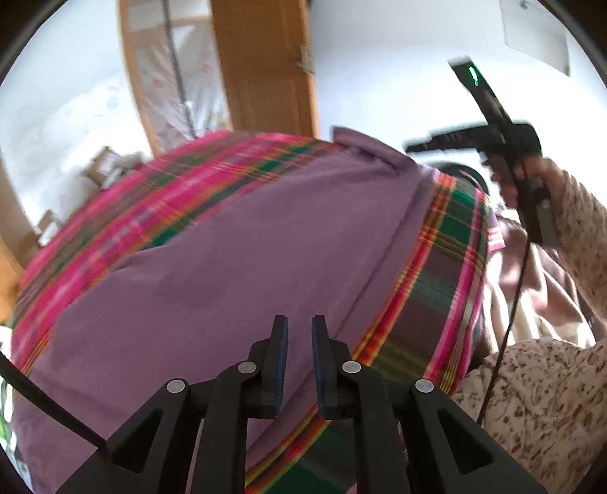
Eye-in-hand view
### How far are the point at x=264, y=313 and the plaid bed located at x=448, y=289 from each other?
The direct distance between the point at x=264, y=313 and the plaid bed located at x=448, y=289 works out to 6.1 inches.

### Can you tell me whether the point at x=505, y=256 or the point at x=467, y=102 is closer to the camera?
Weighing the point at x=505, y=256 against the point at x=467, y=102 for camera distance, the nearer is the point at x=505, y=256.

### Using depth, how far is the point at x=467, y=102 from the point at x=505, y=256?
Measured point to point, the point at x=467, y=102 and the point at x=505, y=256 are 37.5 inches apart.

### Depth to the point at x=264, y=313, please.
In camera coordinates, the point at x=264, y=313 has a depth of 6.7 inches.

